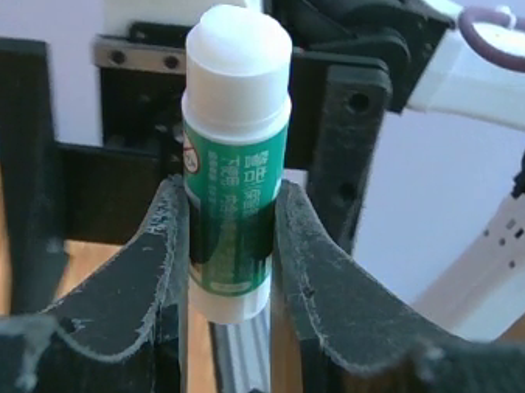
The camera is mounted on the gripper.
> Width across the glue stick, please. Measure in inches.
~0.7 inches.
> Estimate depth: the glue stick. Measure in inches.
~4.3 inches.
